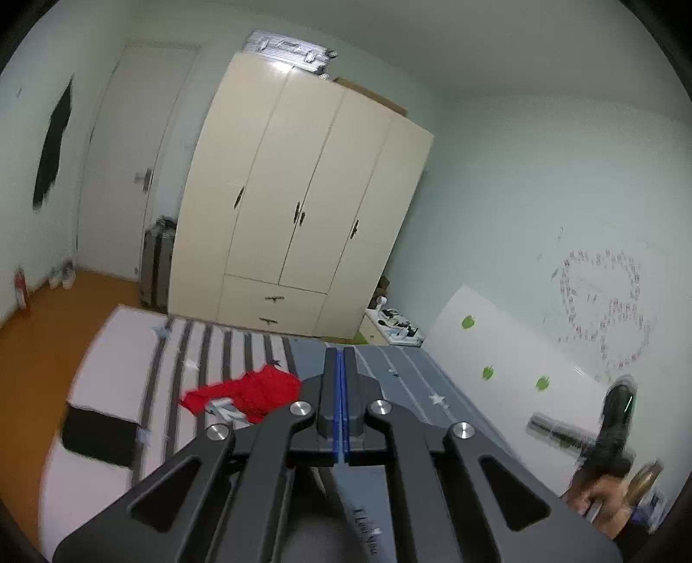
[request] Estimate the distance between the camera and the surface at x=126, y=380. In meters, please. Just the number.
[reply] 0.70
[request] Estimate the distance that separates the cream wardrobe at x=298, y=216 and the red garment at x=248, y=392. In meters, please. Just the number.
[reply] 1.15
[request] Let me know the depth of the suitcase at x=155, y=268. In meters, please. Just the number.
[reply] 1.57
[request] I'd like the distance from the camera to the white headboard at x=510, y=360. In meters, please. Just the number.
[reply] 1.22
[request] Which has the larger depth value, the red garment at x=248, y=392 or the cream wardrobe at x=298, y=216?
[reply] cream wardrobe
[request] Estimate the true distance between the suitcase at x=155, y=268 and the white headboard at x=510, y=360. In meters, please. Just the number.
[reply] 2.37
